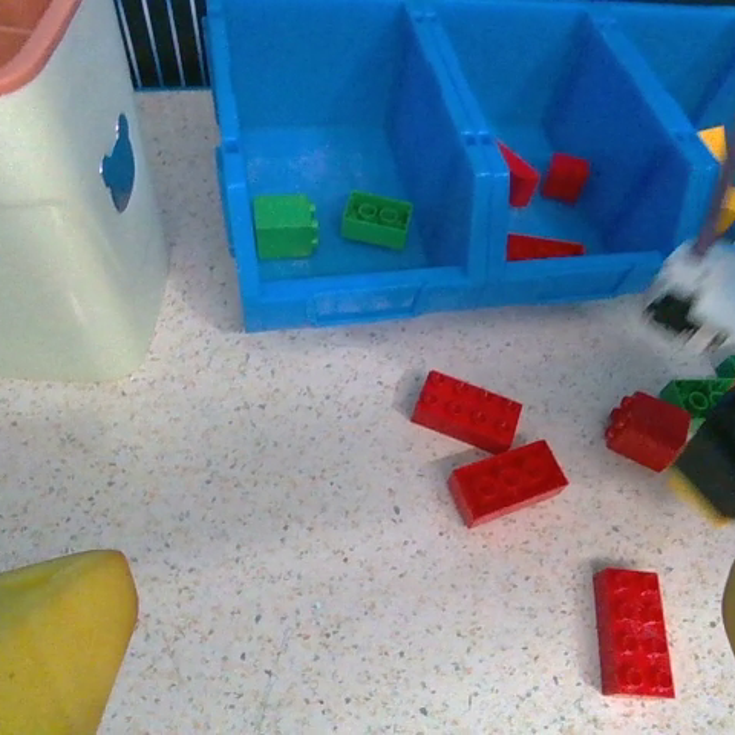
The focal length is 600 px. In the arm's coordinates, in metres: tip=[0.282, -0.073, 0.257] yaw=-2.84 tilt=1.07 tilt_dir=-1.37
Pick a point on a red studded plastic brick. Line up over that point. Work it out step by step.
Red studded plastic brick: at (634, 651)
Going straight down, the gripper lands at: (336, 706)
Gap right in the picture: about 0.151 m
Gap up in the picture: about 0.026 m
Picture right, in the arm's axes = (cos(yaw), sin(yaw)) = (cos(-2.84), sin(-2.84)) = (-0.955, -0.297)
Picture up, in the arm's axes = (-sin(yaw), cos(yaw)) = (0.297, -0.955)
Move = gap right * picture right + gap up * picture up = 0.151 * (-0.955, -0.297) + 0.026 * (0.297, -0.955) = (-0.136, -0.070) m
Target = tip + move = (0.282, -0.073) + (-0.136, -0.070) = (0.146, -0.143) m
Distance to move = sqrt((-0.136)^2 + (-0.070)^2) = 0.153 m
Lined up to begin with (within 0.02 m)? 0.153 >= 0.02, so no
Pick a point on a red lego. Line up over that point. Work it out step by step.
Red lego: at (457, 409)
Going straight down, the gripper lands at: (336, 706)
Gap right in the picture: about 0.058 m
Gap up in the picture: about 0.161 m
Picture right, in the arm's axes = (cos(yaw), sin(yaw)) = (cos(-2.84), sin(-2.84)) = (-0.955, -0.297)
Picture up, in the arm's axes = (-sin(yaw), cos(yaw)) = (0.297, -0.955)
Move = gap right * picture right + gap up * picture up = 0.058 * (-0.955, -0.297) + 0.161 * (0.297, -0.955) = (-0.008, -0.171) m
Target = tip + move = (0.282, -0.073) + (-0.008, -0.171) = (0.274, -0.244) m
Distance to move = sqrt((-0.008)^2 + (-0.171)^2) = 0.171 m
Lined up to begin with (within 0.02 m)? 0.171 >= 0.02, so no
